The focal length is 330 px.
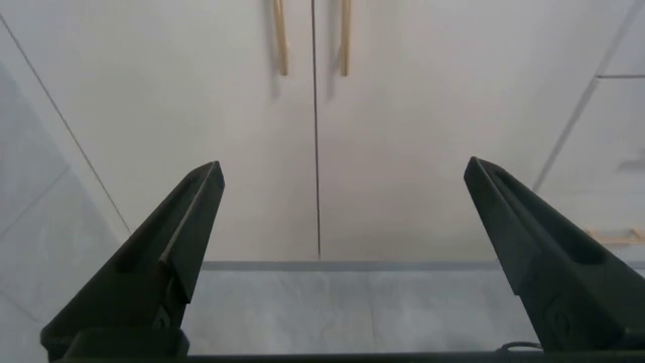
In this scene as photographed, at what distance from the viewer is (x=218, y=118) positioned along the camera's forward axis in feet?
1.642

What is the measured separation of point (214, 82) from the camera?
45.8 centimetres

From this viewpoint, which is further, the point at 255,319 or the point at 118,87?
the point at 255,319

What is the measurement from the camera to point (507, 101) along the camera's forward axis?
48.6cm

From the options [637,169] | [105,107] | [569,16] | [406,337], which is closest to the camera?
[569,16]

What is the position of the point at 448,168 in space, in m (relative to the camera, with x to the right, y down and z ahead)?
(0.225, -0.027, 0.578)

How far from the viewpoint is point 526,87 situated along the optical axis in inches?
18.53

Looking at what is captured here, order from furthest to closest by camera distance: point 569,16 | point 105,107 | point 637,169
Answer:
point 637,169 > point 105,107 > point 569,16

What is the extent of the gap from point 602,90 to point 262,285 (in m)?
0.800

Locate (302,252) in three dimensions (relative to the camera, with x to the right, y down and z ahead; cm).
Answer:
(-4.4, 15.8, 75.7)

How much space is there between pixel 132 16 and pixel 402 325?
79.2cm

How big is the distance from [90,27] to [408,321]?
2.699 feet

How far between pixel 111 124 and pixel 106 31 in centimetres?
14.8

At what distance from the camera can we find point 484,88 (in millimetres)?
471

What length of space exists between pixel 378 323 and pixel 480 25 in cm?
66.0

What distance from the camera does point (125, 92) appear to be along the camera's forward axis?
466mm

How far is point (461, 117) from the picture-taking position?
0.506 metres

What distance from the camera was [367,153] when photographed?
553mm

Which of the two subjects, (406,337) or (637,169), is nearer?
(637,169)

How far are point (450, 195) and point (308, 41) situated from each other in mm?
392

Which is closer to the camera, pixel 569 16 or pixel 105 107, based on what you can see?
pixel 569 16

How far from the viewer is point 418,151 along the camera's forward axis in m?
0.552

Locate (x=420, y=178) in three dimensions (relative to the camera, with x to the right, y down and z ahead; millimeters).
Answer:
(180, -9, 595)
